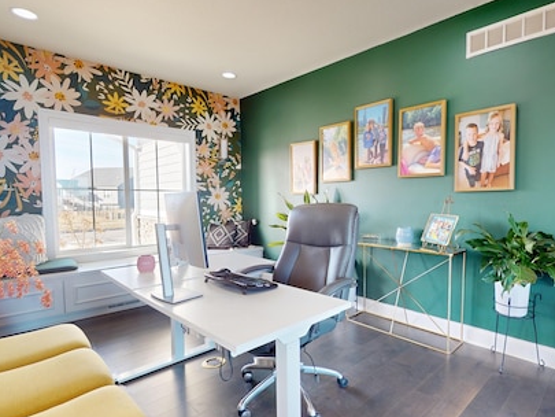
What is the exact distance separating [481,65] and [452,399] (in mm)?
2270

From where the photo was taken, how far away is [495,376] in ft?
6.16

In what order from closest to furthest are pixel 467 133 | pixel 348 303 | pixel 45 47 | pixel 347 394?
pixel 348 303, pixel 347 394, pixel 467 133, pixel 45 47

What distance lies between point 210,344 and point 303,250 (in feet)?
3.58

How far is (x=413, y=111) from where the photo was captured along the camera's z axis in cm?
265

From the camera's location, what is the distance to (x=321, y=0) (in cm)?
232

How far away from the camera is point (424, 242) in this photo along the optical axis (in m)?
2.47

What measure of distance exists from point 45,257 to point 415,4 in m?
3.87

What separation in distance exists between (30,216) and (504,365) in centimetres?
414

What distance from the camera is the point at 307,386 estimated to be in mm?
1984

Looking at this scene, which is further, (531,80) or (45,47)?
(45,47)

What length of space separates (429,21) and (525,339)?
250 centimetres

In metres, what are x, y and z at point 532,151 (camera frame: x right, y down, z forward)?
(1.74, -0.39, 2.00)

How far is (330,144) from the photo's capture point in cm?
340

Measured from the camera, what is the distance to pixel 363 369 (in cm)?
209

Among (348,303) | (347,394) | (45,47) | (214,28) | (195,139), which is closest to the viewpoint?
(348,303)

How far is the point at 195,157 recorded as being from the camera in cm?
433

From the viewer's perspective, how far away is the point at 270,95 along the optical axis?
419cm

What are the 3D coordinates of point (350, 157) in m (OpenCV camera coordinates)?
(0.75, -0.51, 3.21)

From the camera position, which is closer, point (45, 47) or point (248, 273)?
point (248, 273)

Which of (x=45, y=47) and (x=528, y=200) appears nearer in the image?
(x=528, y=200)

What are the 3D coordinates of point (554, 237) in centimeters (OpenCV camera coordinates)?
(181, 19, 188)

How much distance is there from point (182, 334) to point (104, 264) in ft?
5.35
